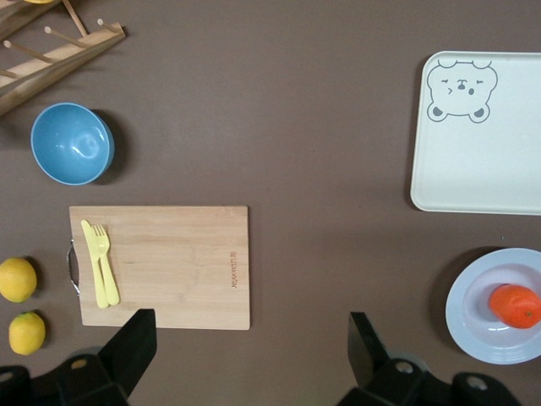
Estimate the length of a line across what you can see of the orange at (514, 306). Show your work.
Actual size ≈ 7.0 cm
Opposite edges: (514, 285), (514, 326)
Size in pixels = 326 - 285 = 41 px
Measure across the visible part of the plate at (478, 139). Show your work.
Actual size ≈ 27.0 cm
Opposite edges: (475, 212), (479, 52)
Size in pixels = √((479 - 475)² + (212 - 52)²) = 160 px
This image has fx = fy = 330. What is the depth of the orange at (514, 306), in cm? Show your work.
Distance from the camera = focal length · actual size / size in pixels = 330 · 7.0 / 41 = 56.3 cm
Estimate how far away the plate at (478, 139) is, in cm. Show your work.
Distance from the camera = focal length · actual size / size in pixels = 330 · 27.0 / 160 = 55.7 cm
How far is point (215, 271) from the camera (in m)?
0.608
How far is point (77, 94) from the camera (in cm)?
57.8
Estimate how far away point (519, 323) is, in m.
0.550
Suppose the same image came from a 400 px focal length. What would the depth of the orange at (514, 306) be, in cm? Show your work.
Distance from the camera = focal length · actual size / size in pixels = 400 · 7.0 / 41 = 68.3 cm
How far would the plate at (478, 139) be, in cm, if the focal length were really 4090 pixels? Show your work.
Distance from the camera = focal length · actual size / size in pixels = 4090 · 27.0 / 160 = 690.2 cm
